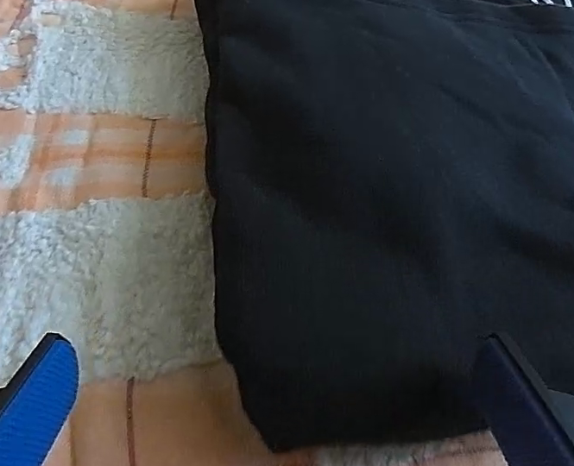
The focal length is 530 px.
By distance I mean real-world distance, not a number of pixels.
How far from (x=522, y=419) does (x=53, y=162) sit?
0.549 ft

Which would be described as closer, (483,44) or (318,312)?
(318,312)

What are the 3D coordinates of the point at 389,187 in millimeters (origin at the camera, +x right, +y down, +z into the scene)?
(31, -14, 158)

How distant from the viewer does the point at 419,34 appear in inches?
8.06

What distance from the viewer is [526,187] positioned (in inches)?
6.53

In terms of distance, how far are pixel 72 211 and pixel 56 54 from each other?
8.7 cm

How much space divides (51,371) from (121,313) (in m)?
0.048

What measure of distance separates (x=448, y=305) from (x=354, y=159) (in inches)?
2.13

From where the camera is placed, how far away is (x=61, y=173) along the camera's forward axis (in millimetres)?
176

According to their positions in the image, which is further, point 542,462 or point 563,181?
point 563,181

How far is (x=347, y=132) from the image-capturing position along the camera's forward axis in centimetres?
17.1

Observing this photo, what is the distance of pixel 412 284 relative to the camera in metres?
0.144

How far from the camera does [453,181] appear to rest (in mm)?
162

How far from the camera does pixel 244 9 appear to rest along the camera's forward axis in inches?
7.70

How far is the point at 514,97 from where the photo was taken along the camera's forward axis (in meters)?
0.195

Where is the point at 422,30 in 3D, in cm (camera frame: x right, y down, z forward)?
(5.7, -8.4, 20.6)

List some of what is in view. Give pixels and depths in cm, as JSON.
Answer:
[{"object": "black garment", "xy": [515, 177], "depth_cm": 16.7}]
